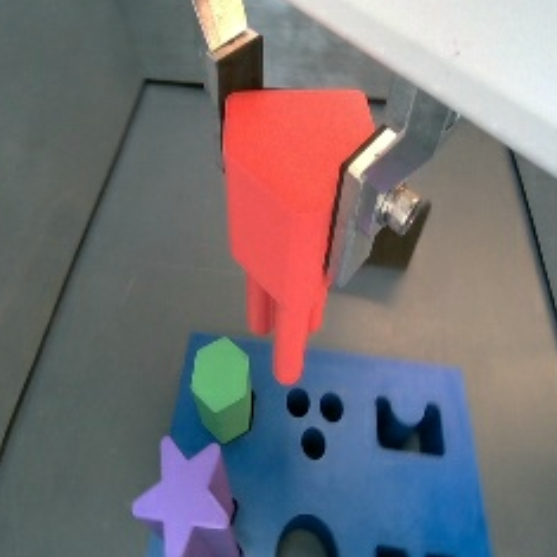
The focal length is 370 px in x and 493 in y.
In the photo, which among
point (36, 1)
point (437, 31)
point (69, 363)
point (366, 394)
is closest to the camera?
point (437, 31)

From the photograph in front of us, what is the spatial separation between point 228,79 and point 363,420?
22.1 centimetres

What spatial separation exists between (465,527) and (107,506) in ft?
0.895

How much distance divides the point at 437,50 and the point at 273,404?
0.248 m

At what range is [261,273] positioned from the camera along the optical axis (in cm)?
16.0

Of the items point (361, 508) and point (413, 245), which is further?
point (413, 245)

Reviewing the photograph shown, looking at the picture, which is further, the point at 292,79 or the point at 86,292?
the point at 292,79

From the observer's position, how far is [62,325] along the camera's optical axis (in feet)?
1.217

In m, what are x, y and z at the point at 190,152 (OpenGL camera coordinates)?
(-0.117, 0.126, -0.491)

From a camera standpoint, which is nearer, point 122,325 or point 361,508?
point 361,508

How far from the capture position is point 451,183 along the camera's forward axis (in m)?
0.480

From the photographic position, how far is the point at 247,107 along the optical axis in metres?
0.140

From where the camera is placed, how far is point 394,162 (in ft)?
0.343

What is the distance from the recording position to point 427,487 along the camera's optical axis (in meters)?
0.269

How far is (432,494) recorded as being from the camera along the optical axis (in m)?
0.267

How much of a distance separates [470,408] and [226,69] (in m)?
0.325

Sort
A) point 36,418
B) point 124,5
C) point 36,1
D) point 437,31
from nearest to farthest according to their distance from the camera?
point 437,31
point 36,418
point 36,1
point 124,5

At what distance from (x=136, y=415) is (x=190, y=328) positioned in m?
0.081

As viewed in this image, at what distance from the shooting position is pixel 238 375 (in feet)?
0.811

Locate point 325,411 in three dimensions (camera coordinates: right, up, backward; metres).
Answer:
(0.040, -0.085, -0.320)

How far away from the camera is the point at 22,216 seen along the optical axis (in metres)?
0.366

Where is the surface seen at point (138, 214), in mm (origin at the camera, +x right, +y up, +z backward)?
(-169, 58, -441)

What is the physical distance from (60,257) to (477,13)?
1.384ft
